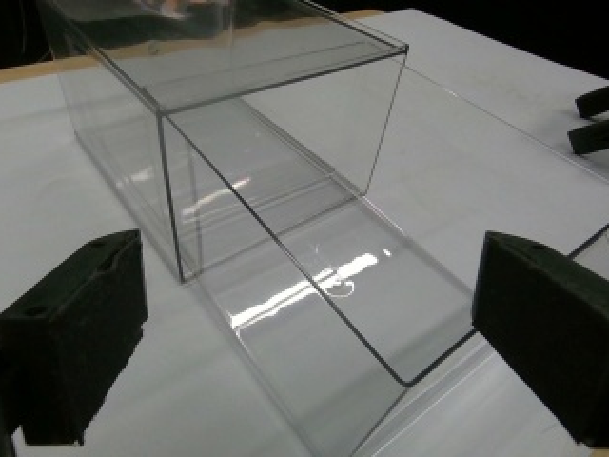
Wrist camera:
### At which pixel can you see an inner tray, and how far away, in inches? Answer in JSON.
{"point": [362, 286], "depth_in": 10.1}

